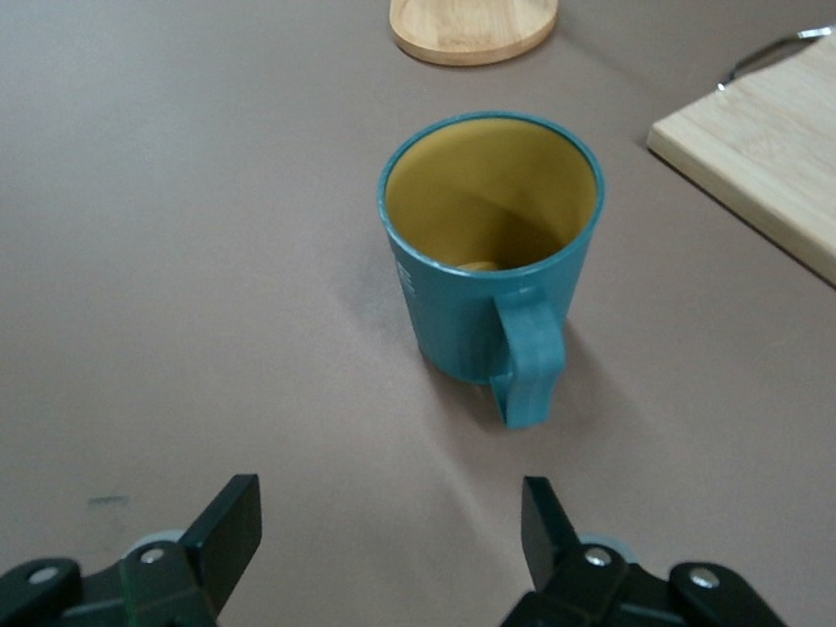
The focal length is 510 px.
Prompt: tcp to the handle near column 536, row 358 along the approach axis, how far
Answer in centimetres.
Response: 0.8 cm

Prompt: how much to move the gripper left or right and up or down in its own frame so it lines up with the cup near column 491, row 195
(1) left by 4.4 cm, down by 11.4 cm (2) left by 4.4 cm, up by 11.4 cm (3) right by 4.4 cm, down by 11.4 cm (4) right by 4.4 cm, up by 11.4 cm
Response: (4) right by 4.4 cm, up by 11.4 cm

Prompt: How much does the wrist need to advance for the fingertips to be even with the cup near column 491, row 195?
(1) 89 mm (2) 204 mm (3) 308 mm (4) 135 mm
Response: (1) 89 mm

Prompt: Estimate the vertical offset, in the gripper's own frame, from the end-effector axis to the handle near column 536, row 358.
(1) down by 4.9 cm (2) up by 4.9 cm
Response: (2) up by 4.9 cm

